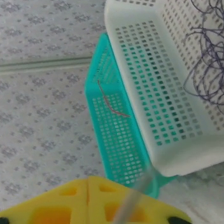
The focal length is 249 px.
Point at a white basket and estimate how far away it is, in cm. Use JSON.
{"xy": [147, 69], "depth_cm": 46.0}
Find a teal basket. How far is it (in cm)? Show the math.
Position in the image: (93, 79)
Edges: (91, 61), (133, 184)
Size in pixels = sqrt((133 - 91)^2 + (184 - 61)^2) = 130 px
Real size: about 33.1 cm
Depth = focal length * real size / size in pixels = 249 * 33.1 / 130 = 63.4 cm
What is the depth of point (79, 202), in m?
0.072
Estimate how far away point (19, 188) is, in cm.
78.8
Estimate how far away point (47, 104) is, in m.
0.890
